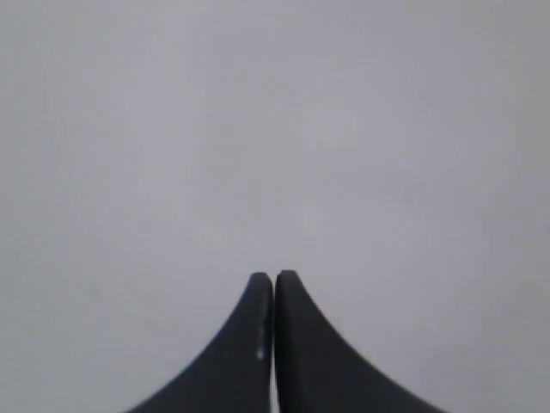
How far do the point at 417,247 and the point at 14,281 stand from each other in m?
0.372

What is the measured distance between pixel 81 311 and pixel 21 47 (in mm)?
246

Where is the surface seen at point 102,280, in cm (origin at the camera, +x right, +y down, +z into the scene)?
(-15.6, 8.2, 39.0)

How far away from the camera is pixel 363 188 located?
0.401m

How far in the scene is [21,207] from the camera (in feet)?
1.275

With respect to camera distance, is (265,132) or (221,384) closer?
(221,384)

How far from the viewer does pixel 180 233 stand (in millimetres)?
393

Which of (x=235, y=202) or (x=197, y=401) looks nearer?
(x=197, y=401)

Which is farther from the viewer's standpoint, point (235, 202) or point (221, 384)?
point (235, 202)

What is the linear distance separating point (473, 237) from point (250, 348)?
1.252 feet

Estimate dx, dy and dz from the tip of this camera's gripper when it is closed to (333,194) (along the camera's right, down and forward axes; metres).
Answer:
(0.058, -0.027, 0.280)

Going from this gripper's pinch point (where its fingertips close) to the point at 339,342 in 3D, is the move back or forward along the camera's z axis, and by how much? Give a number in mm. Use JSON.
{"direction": "back", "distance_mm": 39}

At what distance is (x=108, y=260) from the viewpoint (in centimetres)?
39.0

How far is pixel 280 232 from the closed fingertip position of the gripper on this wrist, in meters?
0.277

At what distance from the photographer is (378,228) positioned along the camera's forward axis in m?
0.401

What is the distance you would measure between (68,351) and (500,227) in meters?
0.417

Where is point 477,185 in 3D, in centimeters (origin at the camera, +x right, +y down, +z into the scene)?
(19.4, -0.4, 40.7)

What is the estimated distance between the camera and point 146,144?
1.292ft

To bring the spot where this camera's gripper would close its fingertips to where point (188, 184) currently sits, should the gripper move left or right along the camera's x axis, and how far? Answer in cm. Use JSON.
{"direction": "left", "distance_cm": 7.8}

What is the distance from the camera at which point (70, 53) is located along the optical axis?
1.287ft

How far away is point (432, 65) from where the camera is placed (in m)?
0.406

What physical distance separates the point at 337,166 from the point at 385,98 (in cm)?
7.9

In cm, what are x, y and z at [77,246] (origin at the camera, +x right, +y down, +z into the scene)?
(-17.9, 5.2, 39.0)

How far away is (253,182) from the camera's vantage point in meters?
0.397

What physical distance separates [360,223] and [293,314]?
0.319 m
